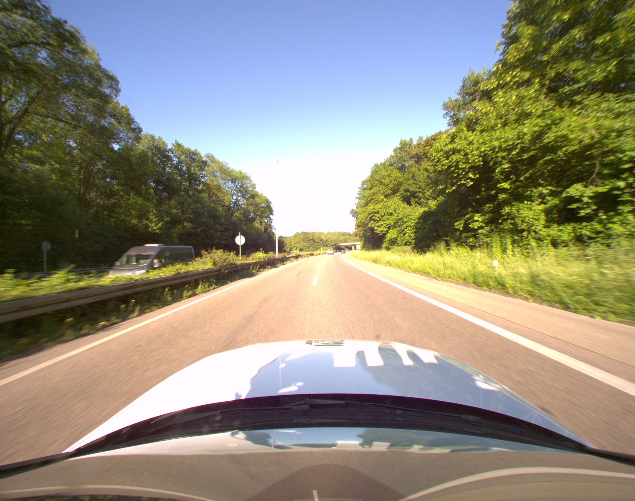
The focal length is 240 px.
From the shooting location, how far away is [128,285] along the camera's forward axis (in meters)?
6.07

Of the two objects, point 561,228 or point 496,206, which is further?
point 496,206

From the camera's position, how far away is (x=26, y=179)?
1676 centimetres

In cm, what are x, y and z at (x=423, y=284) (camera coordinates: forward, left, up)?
(1048, -450, -156)

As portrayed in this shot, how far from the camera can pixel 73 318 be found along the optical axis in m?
4.85

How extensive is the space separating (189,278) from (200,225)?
37.5 metres

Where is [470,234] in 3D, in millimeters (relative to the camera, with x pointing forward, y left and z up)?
(16503, -10276, 1027)

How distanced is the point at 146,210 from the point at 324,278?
2815cm

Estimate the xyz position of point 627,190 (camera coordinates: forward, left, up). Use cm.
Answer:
(817, -1051, 198)

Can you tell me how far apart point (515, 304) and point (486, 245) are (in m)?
9.30

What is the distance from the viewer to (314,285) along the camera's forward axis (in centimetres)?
1050

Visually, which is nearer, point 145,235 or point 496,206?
point 496,206

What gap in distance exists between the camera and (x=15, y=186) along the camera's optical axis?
16.4 metres

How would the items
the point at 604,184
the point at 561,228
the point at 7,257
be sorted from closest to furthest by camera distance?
the point at 604,184 < the point at 561,228 < the point at 7,257

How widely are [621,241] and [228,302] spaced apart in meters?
11.8

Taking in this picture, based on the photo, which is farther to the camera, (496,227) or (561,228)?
(496,227)

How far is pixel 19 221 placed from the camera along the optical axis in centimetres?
1668

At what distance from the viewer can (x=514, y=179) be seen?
12.3 m

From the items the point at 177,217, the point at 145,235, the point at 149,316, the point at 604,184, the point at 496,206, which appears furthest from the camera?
the point at 177,217

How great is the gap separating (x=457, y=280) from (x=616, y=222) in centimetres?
544

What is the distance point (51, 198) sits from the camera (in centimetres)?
1884

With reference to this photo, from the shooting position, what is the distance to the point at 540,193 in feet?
40.4

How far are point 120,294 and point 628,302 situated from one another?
11579 millimetres
